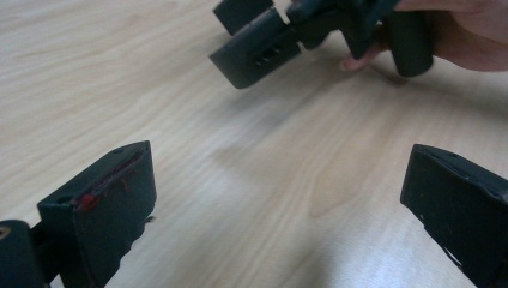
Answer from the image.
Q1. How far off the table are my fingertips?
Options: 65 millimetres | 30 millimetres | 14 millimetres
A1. 30 millimetres

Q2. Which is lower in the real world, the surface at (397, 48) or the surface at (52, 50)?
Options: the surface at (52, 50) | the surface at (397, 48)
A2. the surface at (52, 50)

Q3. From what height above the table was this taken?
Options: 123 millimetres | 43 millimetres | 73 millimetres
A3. 123 millimetres

